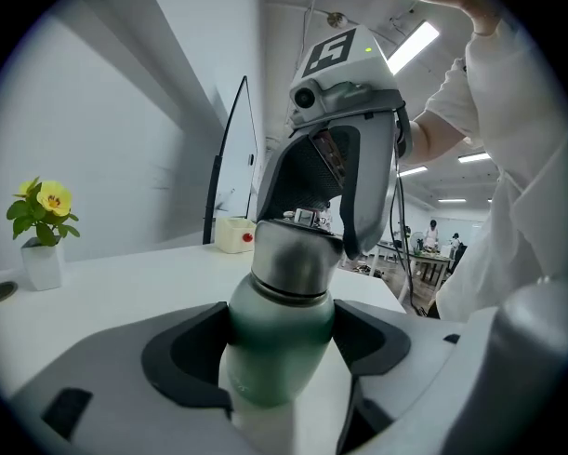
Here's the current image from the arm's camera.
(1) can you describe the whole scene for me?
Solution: a gripper has a green bottle with a metallic top between its jaws at a white table, while a second grey gripper device reaches the top of the bottle from above. a small white pot with a yellow flower sits to the left, and someone in white is on the right. behind them is a bright room with more tables and people.
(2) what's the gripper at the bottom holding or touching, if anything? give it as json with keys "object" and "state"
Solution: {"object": "green bottle with a silver top", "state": "between the gripper's jaws"}
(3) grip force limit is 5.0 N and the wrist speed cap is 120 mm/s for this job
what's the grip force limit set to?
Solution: 5.0 N
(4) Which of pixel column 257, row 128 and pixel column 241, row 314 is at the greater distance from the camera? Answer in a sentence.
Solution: Pixel column 257, row 128 is the farther one.
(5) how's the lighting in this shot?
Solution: bright, from overhead lights
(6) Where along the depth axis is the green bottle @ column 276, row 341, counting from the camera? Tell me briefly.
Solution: Around 7 cm.
